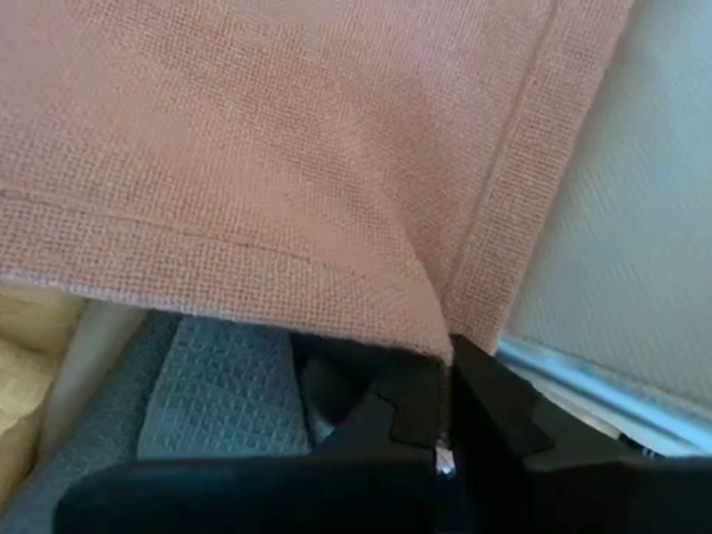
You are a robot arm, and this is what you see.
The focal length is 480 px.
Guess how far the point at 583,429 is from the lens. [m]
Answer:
about 0.063 m
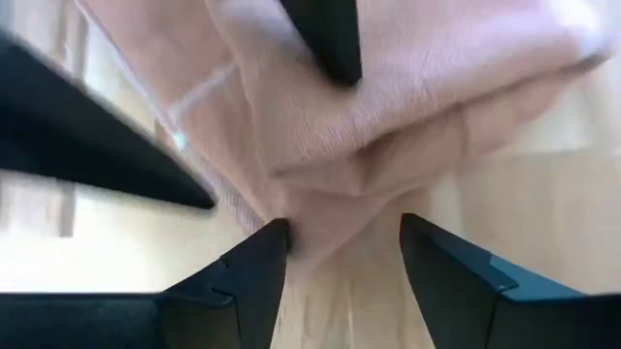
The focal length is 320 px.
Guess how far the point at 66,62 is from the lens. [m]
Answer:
about 0.171 m
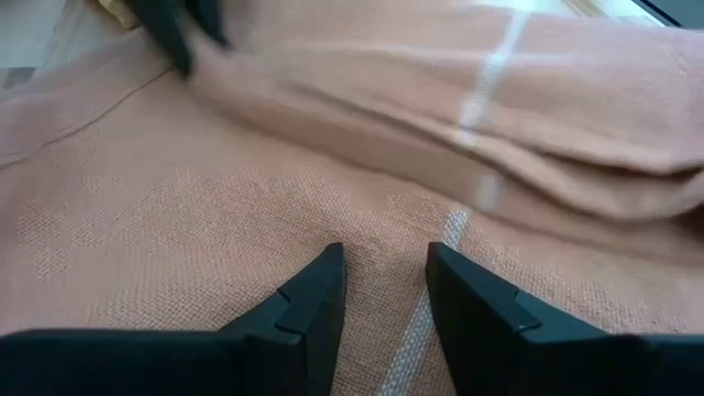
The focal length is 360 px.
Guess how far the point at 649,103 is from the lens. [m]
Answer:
about 0.133 m
